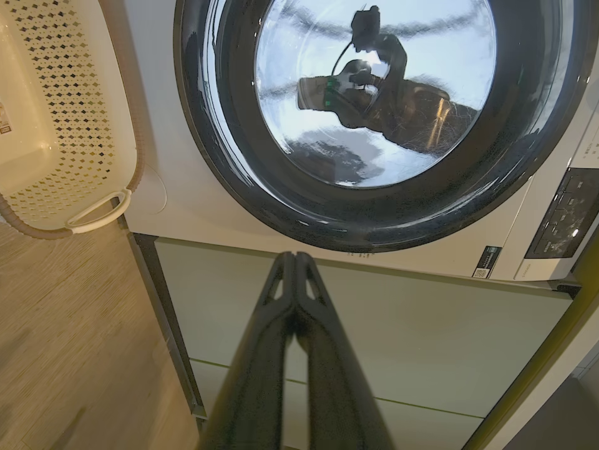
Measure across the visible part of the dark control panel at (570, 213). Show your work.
Physical size ~ 14.5 cm
Edges: (546, 258), (595, 168)
Size in pixels = sqrt((595 - 546)**2 + (258 - 168)**2) = 102 px
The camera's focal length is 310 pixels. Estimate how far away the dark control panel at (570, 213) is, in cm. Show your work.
Depth = focal length * physical size / size in pixels = 310 * 14.5 / 102 = 44.1 cm
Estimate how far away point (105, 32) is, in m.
0.390
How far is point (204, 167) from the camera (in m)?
0.506
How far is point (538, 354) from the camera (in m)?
0.551
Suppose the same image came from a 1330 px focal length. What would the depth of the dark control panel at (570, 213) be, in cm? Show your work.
Depth = focal length * physical size / size in pixels = 1330 * 14.5 / 102 = 189.1 cm
